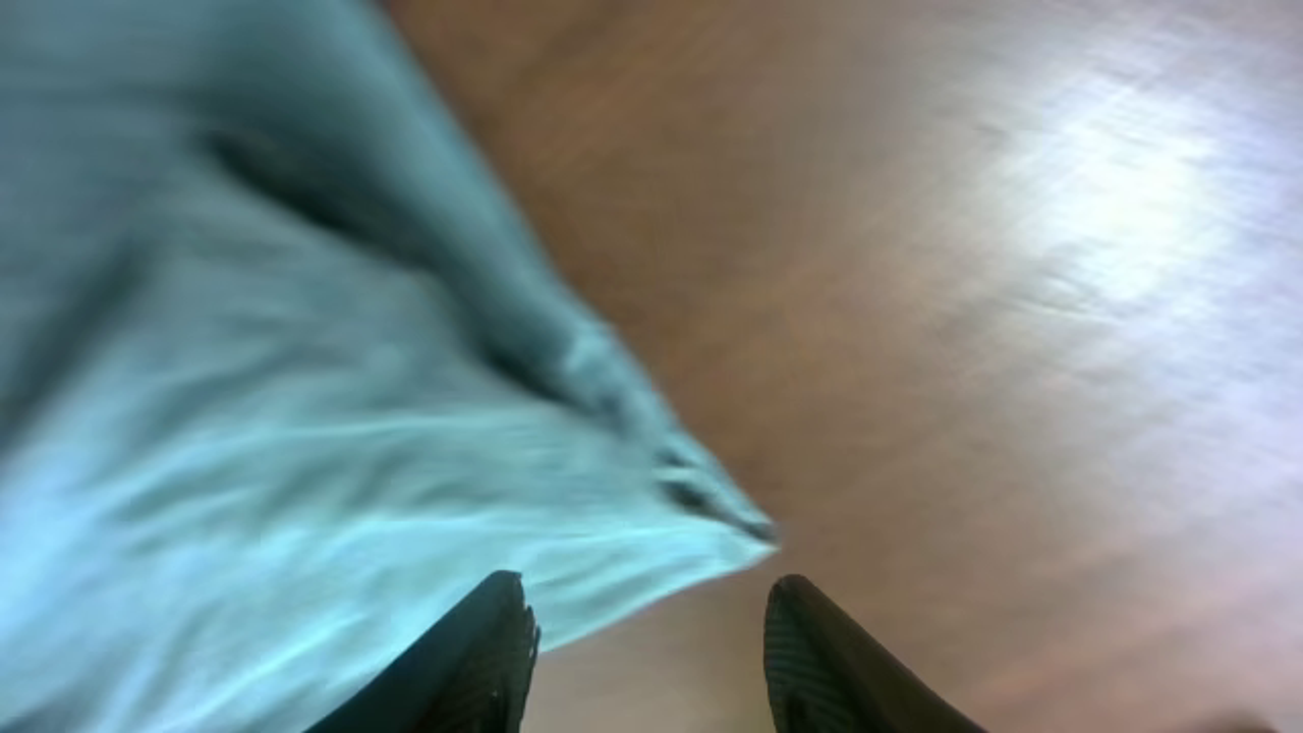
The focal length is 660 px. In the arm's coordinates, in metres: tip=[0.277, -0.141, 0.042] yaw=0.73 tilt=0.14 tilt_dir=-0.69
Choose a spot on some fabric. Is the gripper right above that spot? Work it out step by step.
Fabric: at (332, 418)
Spot straight below the gripper: (641, 396)
Error right in the image ≈ -0.065 m
Error up in the image ≈ -0.005 m
Image right, in the arm's axes = (cos(yaw), sin(yaw)) = (cos(0.73), sin(0.73)) = (0.745, 0.667)
Image up, in the arm's axes = (-sin(yaw), cos(yaw)) = (-0.667, 0.745)
Move = error right * image right + error up * image up = -0.065 * (0.745, 0.667) + (-0.005) * (-0.667, 0.745) = (-0.045, -0.047) m
Target = tip + move = (0.277, -0.141) + (-0.045, -0.047) = (0.232, -0.188) m
Length of the move = sqrt((-0.045)^2 + (-0.047)^2) = 0.065 m
Lined up (within 0.02 m)? 0.065 >= 0.02, so no
